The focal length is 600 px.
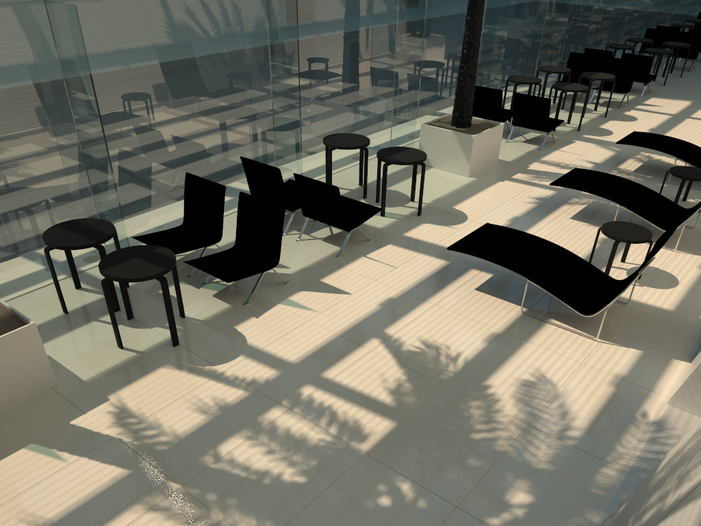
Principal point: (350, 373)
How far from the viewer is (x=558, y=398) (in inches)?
206

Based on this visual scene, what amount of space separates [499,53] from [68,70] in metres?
8.56

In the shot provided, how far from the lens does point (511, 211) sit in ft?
28.1

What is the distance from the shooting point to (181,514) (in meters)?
4.13

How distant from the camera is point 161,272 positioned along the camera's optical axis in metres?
5.31

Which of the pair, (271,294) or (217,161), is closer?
(271,294)

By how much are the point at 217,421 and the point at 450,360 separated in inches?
87.6

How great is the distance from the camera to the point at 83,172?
644cm

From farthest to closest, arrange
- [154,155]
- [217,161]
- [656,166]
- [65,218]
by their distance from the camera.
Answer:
[656,166]
[217,161]
[154,155]
[65,218]

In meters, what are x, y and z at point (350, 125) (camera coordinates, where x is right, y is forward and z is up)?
(0.01, 9.54, 3.97)

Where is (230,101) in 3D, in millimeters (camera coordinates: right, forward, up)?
(-1521, 7558, 3448)

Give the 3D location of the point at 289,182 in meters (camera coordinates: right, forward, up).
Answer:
(-0.85, 8.37, 2.69)

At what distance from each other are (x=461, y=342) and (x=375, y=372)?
1001 mm

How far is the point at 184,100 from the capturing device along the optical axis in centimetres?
704

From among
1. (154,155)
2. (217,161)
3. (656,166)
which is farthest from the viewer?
(656,166)

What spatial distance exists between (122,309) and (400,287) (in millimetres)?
3015

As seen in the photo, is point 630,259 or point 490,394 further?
point 630,259

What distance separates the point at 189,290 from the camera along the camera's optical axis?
21.7 feet

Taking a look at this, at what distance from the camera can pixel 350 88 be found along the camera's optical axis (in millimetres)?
9198

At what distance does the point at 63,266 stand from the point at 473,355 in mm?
4614

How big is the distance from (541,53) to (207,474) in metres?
13.4

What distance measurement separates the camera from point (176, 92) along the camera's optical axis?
6921 mm

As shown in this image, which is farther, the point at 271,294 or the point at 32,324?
the point at 271,294
